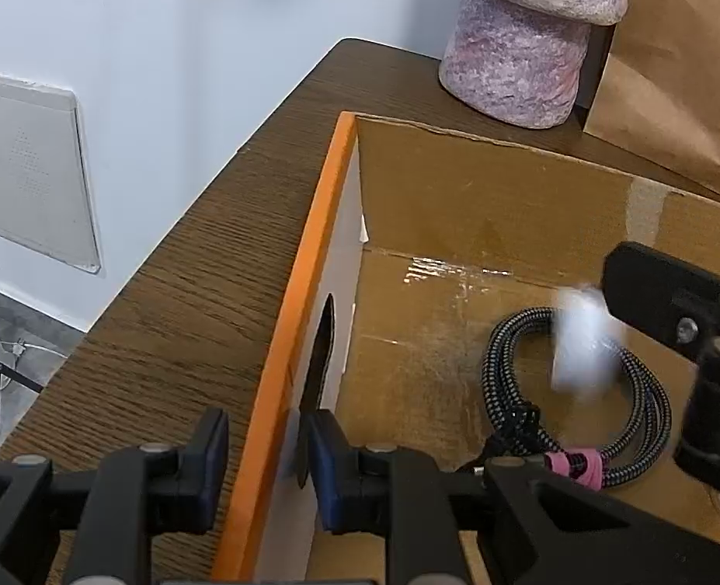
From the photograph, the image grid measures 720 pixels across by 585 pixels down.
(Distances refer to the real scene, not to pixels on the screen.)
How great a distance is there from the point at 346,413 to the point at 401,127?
4.68 inches

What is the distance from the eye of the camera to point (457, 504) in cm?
9.1

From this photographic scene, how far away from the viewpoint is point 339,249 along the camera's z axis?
8.02 inches

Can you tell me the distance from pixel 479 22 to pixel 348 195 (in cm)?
24.2

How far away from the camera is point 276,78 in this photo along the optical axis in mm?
563

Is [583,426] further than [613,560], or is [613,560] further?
[583,426]

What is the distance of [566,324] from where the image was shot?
256mm

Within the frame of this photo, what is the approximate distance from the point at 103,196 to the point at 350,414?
2.188ft

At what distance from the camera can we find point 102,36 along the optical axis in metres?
0.577

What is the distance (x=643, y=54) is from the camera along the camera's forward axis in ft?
1.286

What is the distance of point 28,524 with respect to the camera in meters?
0.069

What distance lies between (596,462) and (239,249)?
0.181m

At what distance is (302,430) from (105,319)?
0.404ft

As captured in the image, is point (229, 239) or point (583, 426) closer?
point (583, 426)

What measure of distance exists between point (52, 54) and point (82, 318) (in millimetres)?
520

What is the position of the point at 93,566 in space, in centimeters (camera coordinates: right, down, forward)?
(-3.1, 3.4, 5.9)

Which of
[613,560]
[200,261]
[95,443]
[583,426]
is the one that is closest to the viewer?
[613,560]

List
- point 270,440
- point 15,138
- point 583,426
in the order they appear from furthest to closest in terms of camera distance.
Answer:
point 15,138 → point 583,426 → point 270,440

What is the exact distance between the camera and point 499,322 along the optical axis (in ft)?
0.857

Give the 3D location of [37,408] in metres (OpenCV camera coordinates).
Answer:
(-0.119, 0.045, 0.190)

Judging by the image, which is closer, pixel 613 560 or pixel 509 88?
pixel 613 560

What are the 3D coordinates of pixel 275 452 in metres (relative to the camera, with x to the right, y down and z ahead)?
(-0.018, 0.035, 0.123)

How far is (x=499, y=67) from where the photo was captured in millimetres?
386
